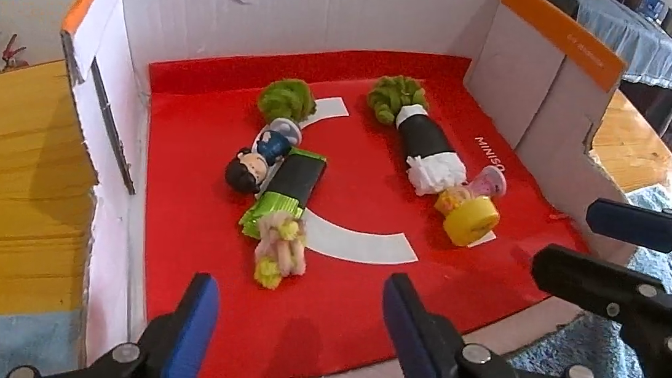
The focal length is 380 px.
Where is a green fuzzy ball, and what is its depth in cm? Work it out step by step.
Position in the image: (287, 98)
Endpoints: (257, 101), (315, 101)
Span in the image = 315 − 257 = 58 px
Physical span ≈ 3.6 cm
Distance = focal length × physical span / span in the image = 380 × 3.6 / 58 = 23.6 cm
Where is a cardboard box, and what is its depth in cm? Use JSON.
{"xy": [540, 76], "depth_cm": 22.1}
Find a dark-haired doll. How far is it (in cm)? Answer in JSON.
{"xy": [249, 168], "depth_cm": 19.1}
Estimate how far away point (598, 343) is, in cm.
15.4
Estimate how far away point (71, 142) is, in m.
0.224
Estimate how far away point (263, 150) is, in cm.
20.6
